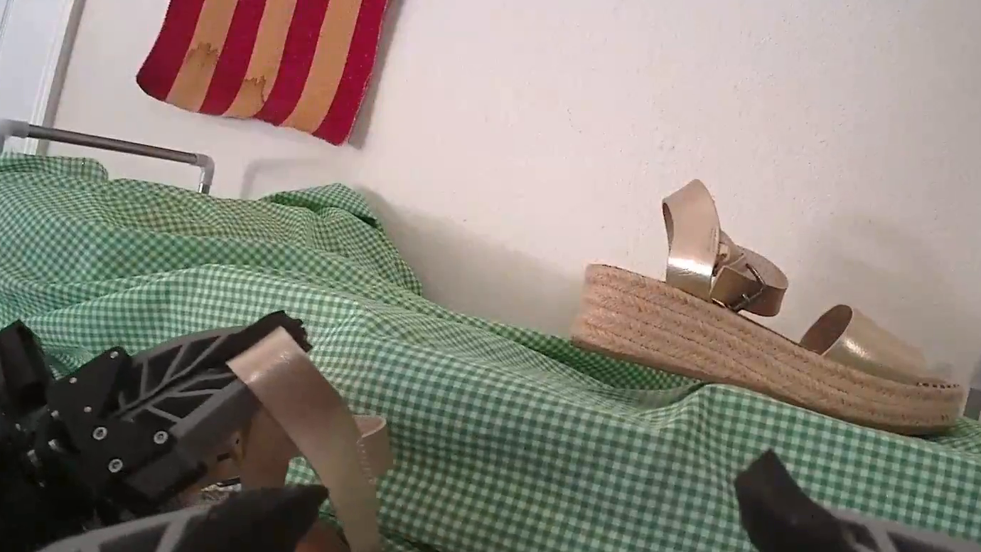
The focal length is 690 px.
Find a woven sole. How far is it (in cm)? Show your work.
Pixel: (633, 319)
Edges: (581, 302), (959, 415)
Size in pixels = sqrt((959 - 581)**2 + (415 - 302)**2) = 395 px
Actual size ~ 24.7 cm
Distance from the camera = focal length * actual size / size in pixels = 690 * 24.7 / 395 = 43.1 cm
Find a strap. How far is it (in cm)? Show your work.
Pixel: (709, 265)
Edges: (662, 207), (759, 316)
Size in pixels = sqrt((759 - 662)**2 + (316 - 207)**2) = 146 px
Actual size ~ 9.1 cm
Distance from the camera = focal length * actual size / size in pixels = 690 * 9.1 / 146 = 43.0 cm
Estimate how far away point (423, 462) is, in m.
0.35
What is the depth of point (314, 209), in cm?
73.4
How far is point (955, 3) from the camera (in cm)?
58.3
